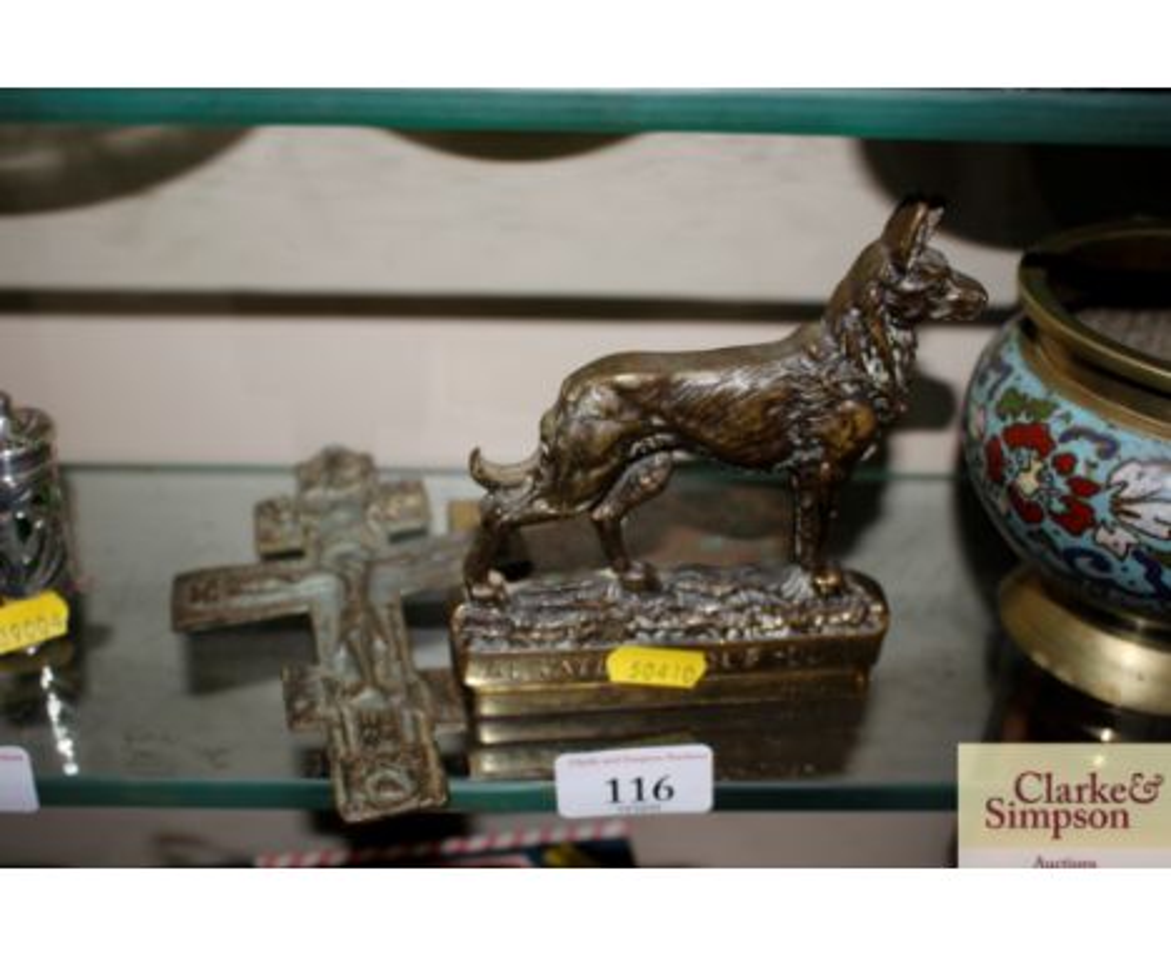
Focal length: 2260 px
Q1. Report the depth value at the yellow auction label on base at (656, 666). (Unit: centimeters)
A1. 70.7 centimetres

Q2. the brass crucifix how wide
(Unit: centimeters)
A2. 9.6 centimetres

Q3. Report the point-to-point distance between the brass dog figurine at (734, 414) and the white auction card at (636, 782). (Unit: centimeters)
A3. 11.5 centimetres

Q4. How far away does the brass dog figurine sit from the point where this was shot? (Unit: centimeters)
A4. 67.0 centimetres

